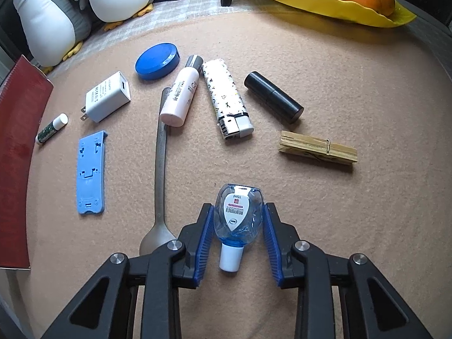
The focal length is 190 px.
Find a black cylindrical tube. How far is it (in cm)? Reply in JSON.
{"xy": [274, 97], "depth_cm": 14.3}
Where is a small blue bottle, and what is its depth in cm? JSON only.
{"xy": [239, 205], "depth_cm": 11.5}
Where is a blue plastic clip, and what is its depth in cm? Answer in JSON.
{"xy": [91, 147], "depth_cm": 15.1}
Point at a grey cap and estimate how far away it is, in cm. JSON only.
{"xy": [194, 61], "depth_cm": 16.4}
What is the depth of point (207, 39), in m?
0.196
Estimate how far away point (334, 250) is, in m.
0.116
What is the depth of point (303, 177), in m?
0.136
